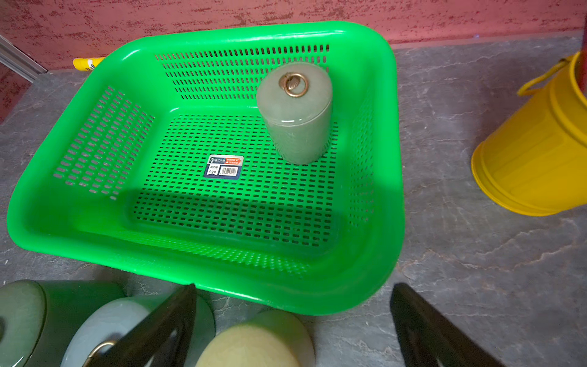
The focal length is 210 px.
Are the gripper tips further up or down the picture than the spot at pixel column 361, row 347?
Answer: up
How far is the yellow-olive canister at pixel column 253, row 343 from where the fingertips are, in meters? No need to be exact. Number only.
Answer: 0.07
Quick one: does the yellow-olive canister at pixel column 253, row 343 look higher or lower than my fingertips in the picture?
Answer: lower
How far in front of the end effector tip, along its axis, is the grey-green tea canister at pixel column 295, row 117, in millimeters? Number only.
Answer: 139
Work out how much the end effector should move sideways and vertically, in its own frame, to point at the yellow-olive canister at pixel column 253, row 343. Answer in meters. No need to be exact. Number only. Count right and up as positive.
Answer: [-0.02, -0.06]
